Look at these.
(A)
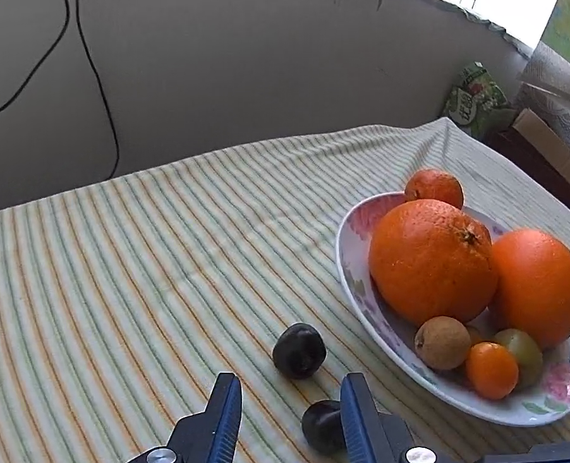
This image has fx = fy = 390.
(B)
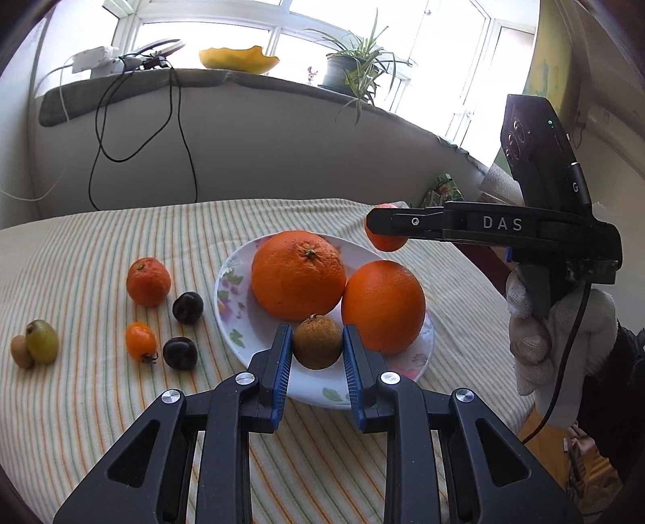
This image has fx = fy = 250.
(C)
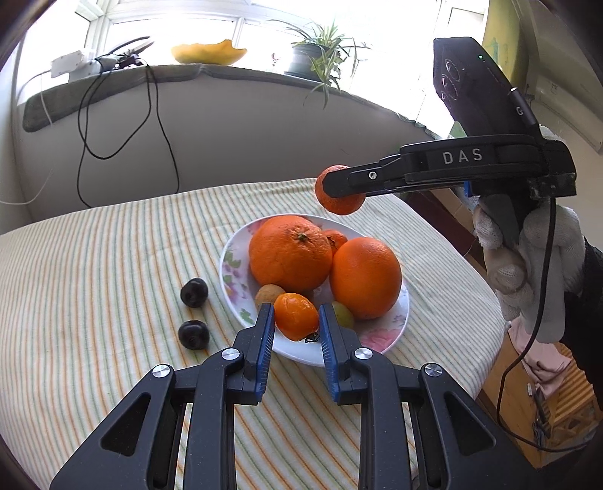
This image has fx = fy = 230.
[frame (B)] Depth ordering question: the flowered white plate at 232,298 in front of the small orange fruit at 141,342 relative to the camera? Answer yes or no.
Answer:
no
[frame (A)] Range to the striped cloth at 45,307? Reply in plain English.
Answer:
The striped cloth at 45,307 is at a depth of 17.1cm.
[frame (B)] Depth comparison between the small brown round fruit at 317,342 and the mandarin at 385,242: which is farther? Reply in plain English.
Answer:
Comparing the mandarin at 385,242 and the small brown round fruit at 317,342, the more distant object is the mandarin.
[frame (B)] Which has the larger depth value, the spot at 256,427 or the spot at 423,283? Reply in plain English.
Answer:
Comparing the spot at 423,283 and the spot at 256,427, the more distant object is the spot at 423,283.
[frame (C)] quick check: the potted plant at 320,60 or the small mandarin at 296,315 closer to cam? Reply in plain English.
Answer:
Between the small mandarin at 296,315 and the potted plant at 320,60, the nearer to the camera turns out to be the small mandarin.
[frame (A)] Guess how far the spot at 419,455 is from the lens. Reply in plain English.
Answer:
The camera is separated from the spot at 419,455 by 7.1cm.
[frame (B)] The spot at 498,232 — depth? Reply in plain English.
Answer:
Looking through the camera, the spot at 498,232 is about 9.3cm away.
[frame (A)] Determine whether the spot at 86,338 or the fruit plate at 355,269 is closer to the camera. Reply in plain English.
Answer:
Between the spot at 86,338 and the fruit plate at 355,269, the one that comes first in depth is the spot at 86,338.
